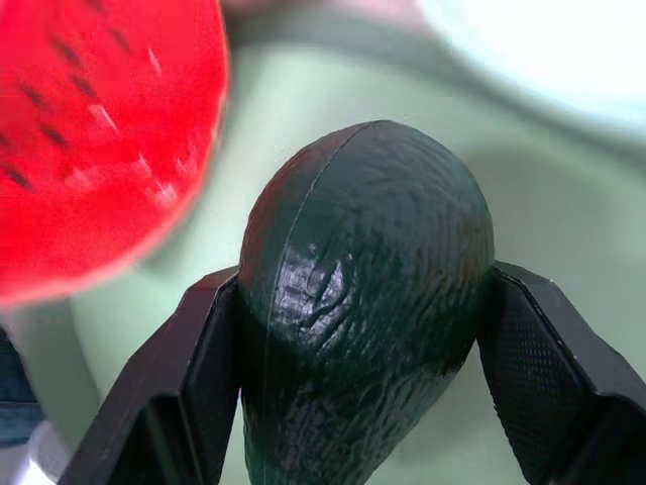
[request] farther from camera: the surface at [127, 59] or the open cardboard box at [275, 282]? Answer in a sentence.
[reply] I can't see the open cardboard box here.
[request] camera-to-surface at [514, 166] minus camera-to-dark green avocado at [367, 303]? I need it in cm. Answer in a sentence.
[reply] The additional distance from the camera to the surface at [514, 166], beyond the dark green avocado at [367, 303], is 5.4cm.
